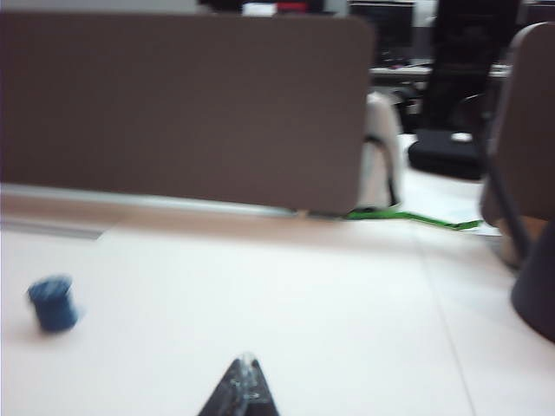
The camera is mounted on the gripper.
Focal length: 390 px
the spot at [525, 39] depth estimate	22.5 inches.
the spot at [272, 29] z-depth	23.6 inches.
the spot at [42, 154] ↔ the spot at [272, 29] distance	19.3 inches.
